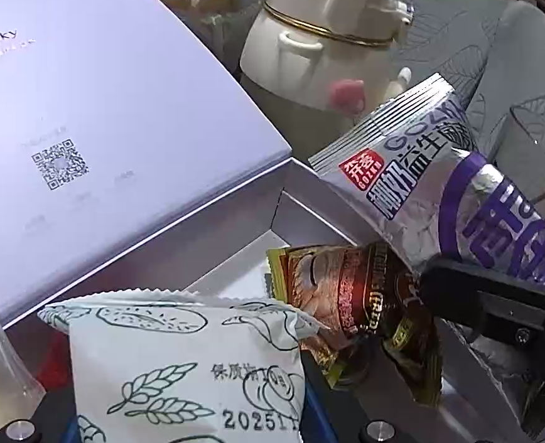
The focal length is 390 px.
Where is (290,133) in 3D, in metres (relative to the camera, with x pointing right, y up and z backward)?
(0.012, 0.052, -0.225)

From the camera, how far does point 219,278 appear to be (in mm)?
204

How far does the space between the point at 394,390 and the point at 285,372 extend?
0.420 ft

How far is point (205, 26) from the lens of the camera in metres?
0.28

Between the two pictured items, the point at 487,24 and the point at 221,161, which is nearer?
the point at 221,161

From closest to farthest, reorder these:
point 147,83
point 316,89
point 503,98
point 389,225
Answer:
point 389,225 → point 147,83 → point 316,89 → point 503,98

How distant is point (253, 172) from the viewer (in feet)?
0.61

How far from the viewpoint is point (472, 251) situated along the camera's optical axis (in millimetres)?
107

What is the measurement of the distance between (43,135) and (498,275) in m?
0.17

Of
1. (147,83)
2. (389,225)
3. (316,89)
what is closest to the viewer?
(389,225)

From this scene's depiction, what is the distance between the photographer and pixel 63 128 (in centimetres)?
14.4

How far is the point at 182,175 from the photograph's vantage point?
165 mm

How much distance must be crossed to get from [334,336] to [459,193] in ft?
0.25

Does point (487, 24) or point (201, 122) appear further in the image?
point (487, 24)

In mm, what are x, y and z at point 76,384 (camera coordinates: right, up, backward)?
(-42, -36, -71)

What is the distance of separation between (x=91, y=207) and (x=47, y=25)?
0.11 m

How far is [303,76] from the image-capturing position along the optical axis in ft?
0.66

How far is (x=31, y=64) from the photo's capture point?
0.485 ft

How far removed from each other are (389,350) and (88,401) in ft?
0.35

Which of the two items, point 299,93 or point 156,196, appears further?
point 299,93

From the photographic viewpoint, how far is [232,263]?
21.3 cm

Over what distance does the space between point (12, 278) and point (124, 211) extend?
5.1cm

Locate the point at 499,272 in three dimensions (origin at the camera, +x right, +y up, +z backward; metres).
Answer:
(0.069, -0.013, -0.101)
